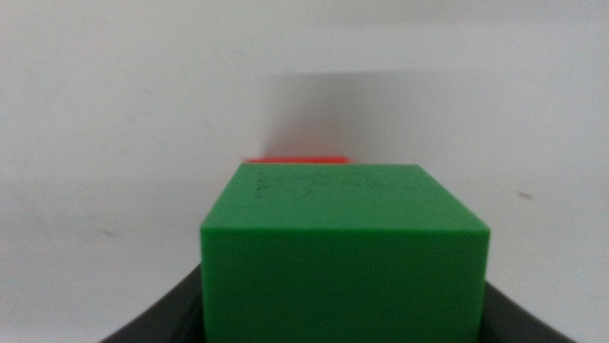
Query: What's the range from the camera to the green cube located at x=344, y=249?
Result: ~0.079 m.
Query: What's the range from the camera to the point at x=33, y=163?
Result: ~0.252 m.
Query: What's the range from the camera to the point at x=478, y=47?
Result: ~0.250 m.
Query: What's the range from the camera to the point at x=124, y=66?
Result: ~0.250 m.
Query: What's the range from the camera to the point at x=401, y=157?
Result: ~0.250 m.
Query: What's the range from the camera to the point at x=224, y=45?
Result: ~0.250 m.
